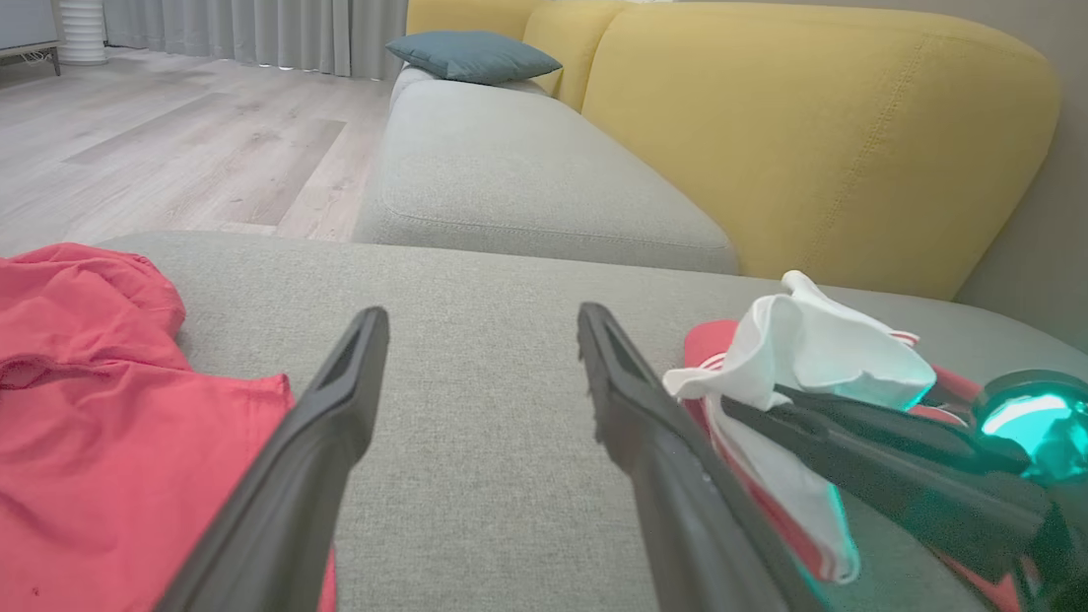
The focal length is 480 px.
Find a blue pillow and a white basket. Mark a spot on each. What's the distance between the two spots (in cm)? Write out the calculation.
Blue pillow: pixel (468, 56), depth ≈ 158.9 cm
White basket: pixel (83, 51), depth ≈ 254.6 cm
Difference across the image ≈ 220.5 cm
Depth difference = 254.6 − 158.9 = 95.7 cm
Distance = √(difference across the image² + depth difference²) = √(220.5² + 95.7²) = 240.4 cm
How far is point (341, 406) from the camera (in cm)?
7.8
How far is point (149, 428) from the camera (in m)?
0.217
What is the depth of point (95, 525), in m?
0.182
